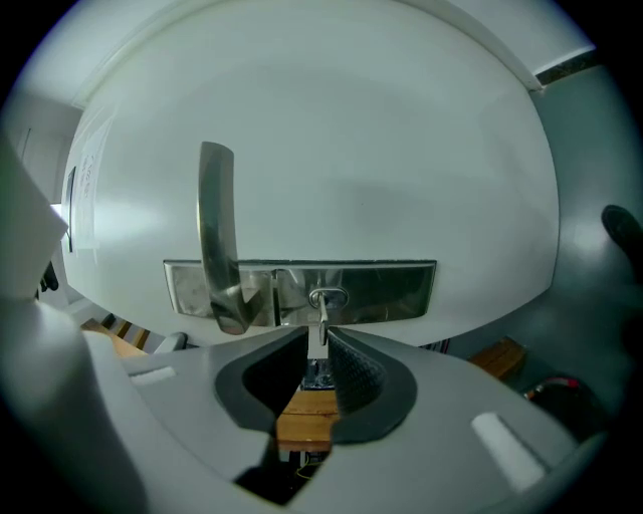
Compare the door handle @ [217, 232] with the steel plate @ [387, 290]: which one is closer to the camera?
The door handle.
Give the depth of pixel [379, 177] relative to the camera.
About 138 mm.
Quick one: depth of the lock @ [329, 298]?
About 149 mm.
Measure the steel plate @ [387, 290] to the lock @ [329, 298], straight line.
About 63 mm.
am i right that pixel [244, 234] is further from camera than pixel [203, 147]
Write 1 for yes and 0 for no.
1
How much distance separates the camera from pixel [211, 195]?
About 78 mm.
